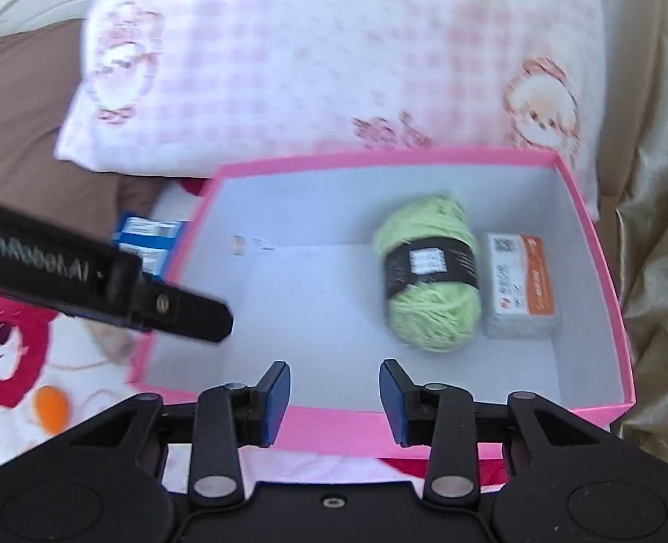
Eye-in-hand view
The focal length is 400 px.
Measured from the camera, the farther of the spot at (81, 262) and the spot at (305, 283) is the spot at (305, 283).
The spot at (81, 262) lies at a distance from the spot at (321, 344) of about 25.5 centimetres.
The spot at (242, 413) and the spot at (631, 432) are 50.5 centimetres apart.
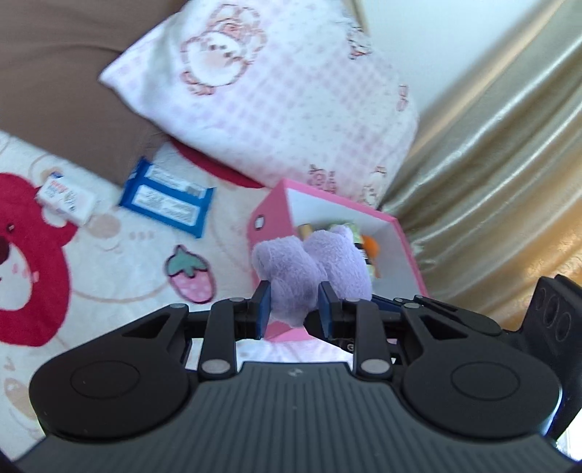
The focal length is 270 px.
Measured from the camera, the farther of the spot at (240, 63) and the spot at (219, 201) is the spot at (219, 201).
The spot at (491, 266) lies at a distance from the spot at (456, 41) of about 68.1 centimetres.
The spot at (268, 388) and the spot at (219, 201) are 38.7 centimetres apart.
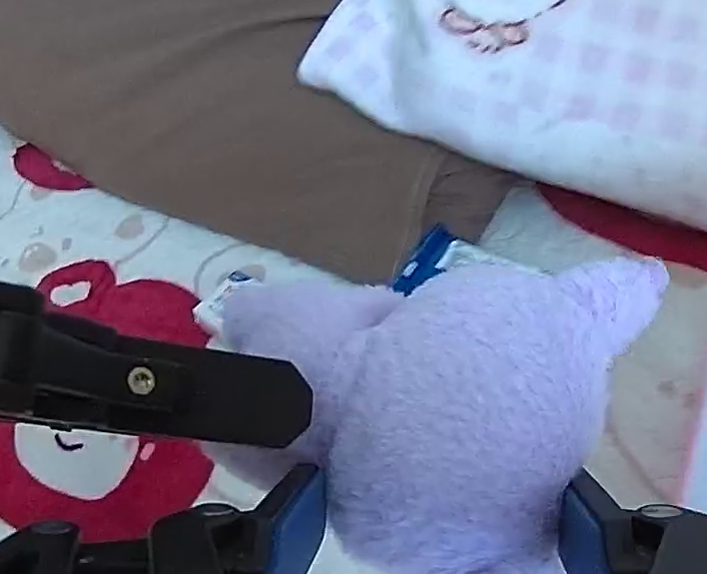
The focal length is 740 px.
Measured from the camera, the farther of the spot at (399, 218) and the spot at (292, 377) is the spot at (399, 218).
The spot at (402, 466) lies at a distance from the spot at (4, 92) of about 76.5 centimetres.
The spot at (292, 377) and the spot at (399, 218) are 33.3 centimetres apart.
